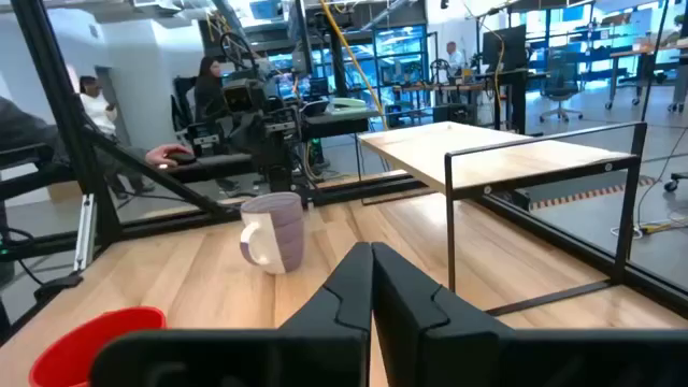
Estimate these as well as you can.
Query: To point the jaws dead-on at the red cup, how much should they move horizontally and vertically in the gripper's own frame?
Result: Left 22.2 cm; down 15.9 cm.
Query: By how much should the gripper move forward to bring its tips level with the red cup?
Result: 10.2 cm.
